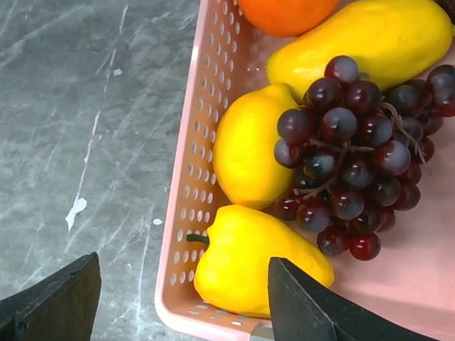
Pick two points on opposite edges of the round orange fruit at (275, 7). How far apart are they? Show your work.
Physical size ~ 6.2 cm
Edge pixels: (240, 7), (334, 7)
Apparent size = 334 - 240 = 94 px
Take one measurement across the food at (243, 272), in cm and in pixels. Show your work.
Physical size ~ 7.2 cm
Edge pixels: (208, 302), (293, 231)
Apparent size = sqrt((293 - 208)**2 + (302 - 231)**2) = 111 px
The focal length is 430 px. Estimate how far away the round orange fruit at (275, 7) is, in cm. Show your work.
Distance from the camera = focal length * physical size / apparent size = 430 * 6.2 / 94 = 28.4 cm
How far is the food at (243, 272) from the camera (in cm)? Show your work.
Distance from the camera = focal length * physical size / apparent size = 430 * 7.2 / 111 = 27.9 cm
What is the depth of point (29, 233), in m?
0.41
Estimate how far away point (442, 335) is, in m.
0.29
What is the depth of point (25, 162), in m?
0.41
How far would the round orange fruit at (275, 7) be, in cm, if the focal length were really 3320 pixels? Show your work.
Distance from the camera = focal length * physical size / apparent size = 3320 * 6.2 / 94 = 219.0 cm
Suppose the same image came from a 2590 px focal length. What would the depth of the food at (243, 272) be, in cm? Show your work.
Distance from the camera = focal length * physical size / apparent size = 2590 * 7.2 / 111 = 168.0 cm
